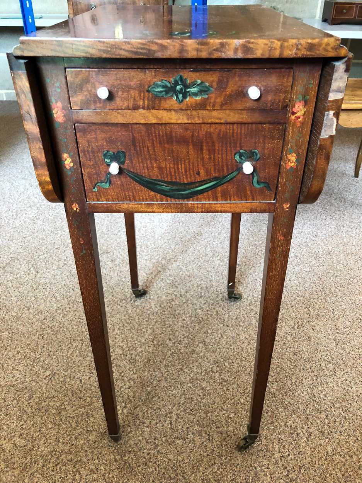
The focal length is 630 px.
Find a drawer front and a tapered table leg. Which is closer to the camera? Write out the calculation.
Drawer front: pixel (178, 88), depth ~ 93.5 cm
Tapered table leg: pixel (267, 321), depth ~ 115.9 cm
Depths: 93.5 < 115.9
Closer to the camera: drawer front
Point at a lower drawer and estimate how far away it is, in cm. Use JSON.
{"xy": [179, 162], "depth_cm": 99.5}
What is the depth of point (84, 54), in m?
0.895
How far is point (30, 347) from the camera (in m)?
1.546
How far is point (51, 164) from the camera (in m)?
0.989
